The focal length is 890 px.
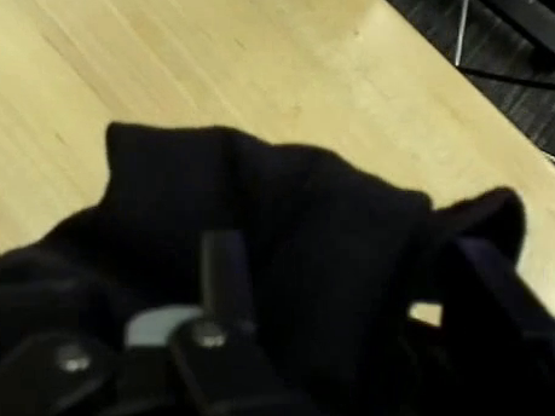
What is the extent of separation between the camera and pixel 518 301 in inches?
5.72

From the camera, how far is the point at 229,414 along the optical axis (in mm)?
100

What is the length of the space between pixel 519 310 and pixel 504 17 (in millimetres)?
1629

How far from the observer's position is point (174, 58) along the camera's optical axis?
12.70 inches

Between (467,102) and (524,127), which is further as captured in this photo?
(524,127)

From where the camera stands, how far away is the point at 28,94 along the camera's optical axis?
29.9 centimetres

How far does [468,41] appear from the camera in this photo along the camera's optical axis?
65.70 inches

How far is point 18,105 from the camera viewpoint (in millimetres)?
296

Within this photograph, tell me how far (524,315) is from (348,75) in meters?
0.211

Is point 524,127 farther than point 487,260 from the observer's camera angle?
Yes

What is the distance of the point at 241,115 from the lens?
0.319 m

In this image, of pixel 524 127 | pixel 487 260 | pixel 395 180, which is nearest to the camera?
pixel 487 260

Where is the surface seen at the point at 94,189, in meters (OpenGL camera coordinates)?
(-0.061, 0.006, -0.291)

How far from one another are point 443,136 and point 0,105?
0.162m

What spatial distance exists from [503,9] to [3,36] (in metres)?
1.499

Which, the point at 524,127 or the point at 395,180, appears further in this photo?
the point at 524,127

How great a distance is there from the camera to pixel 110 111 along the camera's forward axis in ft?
1.002

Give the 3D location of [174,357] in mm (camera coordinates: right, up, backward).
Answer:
(-14, -20, -120)

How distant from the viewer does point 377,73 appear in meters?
0.345

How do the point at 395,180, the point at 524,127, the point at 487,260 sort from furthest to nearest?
the point at 524,127 → the point at 395,180 → the point at 487,260

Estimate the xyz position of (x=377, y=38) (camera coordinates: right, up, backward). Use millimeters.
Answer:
(39, 67, -353)
